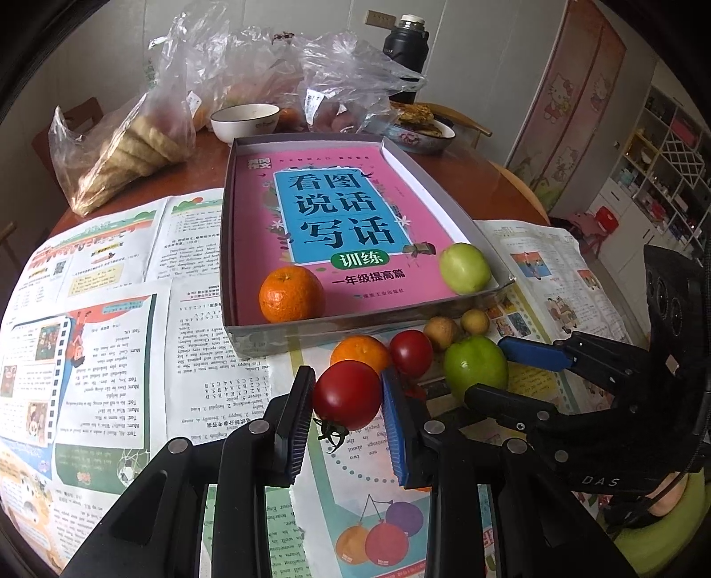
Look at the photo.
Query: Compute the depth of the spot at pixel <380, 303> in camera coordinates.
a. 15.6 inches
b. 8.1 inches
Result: b
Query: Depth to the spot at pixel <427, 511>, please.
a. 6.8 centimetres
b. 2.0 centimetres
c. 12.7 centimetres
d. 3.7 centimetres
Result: c
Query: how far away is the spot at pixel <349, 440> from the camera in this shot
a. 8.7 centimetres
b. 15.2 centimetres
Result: b
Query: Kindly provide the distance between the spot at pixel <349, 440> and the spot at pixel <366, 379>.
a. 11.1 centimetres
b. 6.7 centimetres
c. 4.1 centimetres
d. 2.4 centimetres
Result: b
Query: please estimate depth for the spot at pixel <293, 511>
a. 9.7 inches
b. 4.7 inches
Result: b
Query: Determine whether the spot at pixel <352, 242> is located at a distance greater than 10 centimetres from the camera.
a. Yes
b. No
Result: a
